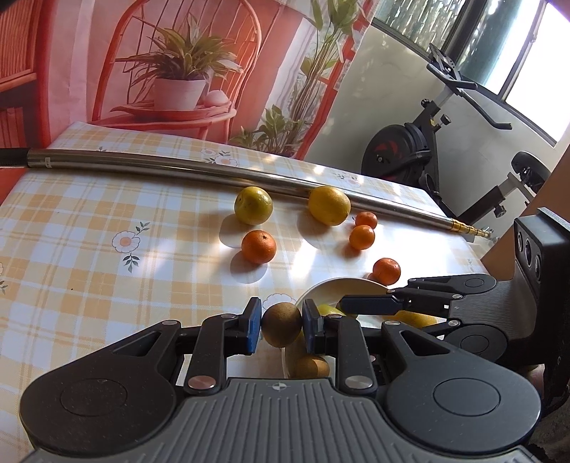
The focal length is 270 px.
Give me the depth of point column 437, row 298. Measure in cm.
18 cm.
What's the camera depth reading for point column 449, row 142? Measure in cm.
122 cm.
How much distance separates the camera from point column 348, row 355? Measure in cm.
7 cm.
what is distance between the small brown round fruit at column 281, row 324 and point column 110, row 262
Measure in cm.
19 cm.
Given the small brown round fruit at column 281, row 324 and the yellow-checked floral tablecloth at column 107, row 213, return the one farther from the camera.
The yellow-checked floral tablecloth.
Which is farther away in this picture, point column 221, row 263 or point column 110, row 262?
Point column 221, row 263.
